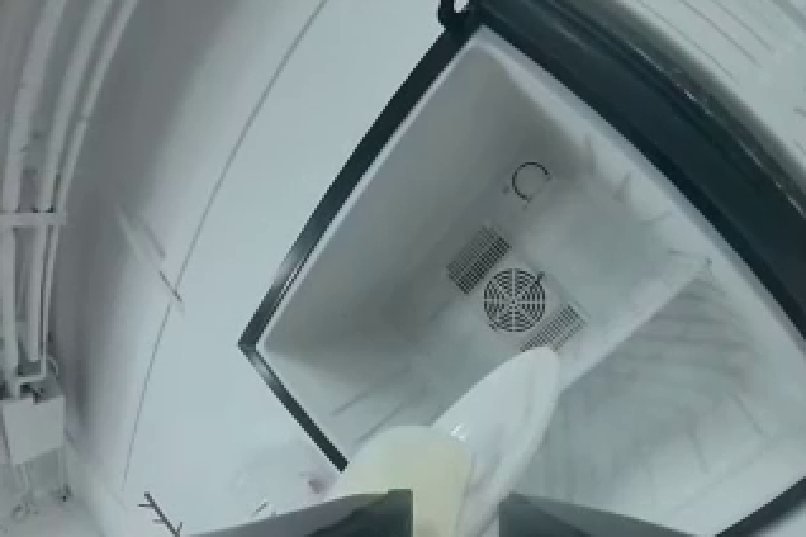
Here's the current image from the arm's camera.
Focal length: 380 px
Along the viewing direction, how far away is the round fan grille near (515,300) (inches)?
19in.
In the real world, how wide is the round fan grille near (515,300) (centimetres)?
8cm.
